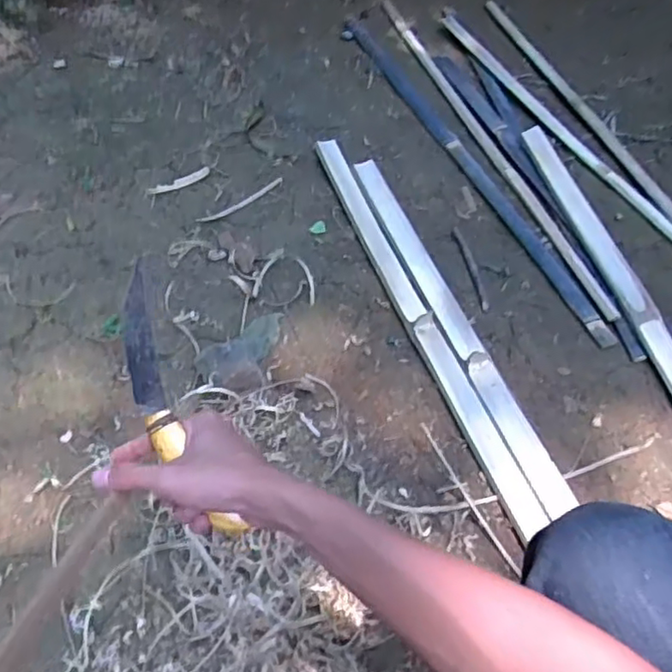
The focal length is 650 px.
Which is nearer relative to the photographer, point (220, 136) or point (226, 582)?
point (226, 582)

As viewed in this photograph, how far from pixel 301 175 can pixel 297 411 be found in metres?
0.453

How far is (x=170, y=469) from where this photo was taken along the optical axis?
452 millimetres

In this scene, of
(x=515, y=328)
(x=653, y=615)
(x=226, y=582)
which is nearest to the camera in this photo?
(x=653, y=615)

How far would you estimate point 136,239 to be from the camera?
1.049m

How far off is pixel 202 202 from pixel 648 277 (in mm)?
731

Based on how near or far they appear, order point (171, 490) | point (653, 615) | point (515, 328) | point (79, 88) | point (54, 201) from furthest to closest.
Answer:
point (79, 88) > point (54, 201) > point (515, 328) > point (171, 490) > point (653, 615)

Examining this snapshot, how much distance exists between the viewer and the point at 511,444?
84.7 centimetres

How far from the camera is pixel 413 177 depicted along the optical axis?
112.2 cm

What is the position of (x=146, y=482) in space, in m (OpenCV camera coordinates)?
(-0.131, 0.101, 0.453)

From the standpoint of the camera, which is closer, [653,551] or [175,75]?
[653,551]

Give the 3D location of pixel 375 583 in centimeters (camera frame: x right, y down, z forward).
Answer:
(2.4, 15.0, 39.7)

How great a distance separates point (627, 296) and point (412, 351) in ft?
1.112

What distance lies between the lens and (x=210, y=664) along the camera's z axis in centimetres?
70.7

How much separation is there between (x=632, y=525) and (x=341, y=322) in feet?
2.008

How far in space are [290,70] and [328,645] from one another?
1043 mm

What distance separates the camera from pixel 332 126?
3.926 ft

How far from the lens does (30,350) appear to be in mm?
940

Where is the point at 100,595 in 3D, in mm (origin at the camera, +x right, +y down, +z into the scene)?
(-265, 292, 747)

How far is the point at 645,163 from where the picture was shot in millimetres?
1135

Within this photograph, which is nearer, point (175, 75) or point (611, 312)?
point (611, 312)

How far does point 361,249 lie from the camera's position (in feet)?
3.392

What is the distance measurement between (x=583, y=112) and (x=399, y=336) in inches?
24.75
